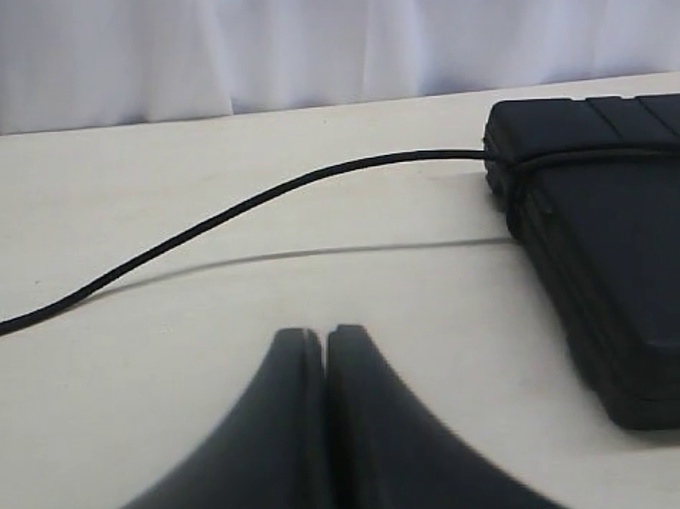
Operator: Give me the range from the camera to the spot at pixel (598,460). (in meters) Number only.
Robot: 0.348
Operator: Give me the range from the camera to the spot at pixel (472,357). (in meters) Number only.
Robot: 0.405
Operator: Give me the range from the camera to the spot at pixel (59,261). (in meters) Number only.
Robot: 0.482
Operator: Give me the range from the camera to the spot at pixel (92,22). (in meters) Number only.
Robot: 0.605
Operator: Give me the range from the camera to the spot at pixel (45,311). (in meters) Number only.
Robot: 0.432
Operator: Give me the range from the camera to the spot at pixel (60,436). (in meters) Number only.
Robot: 0.359
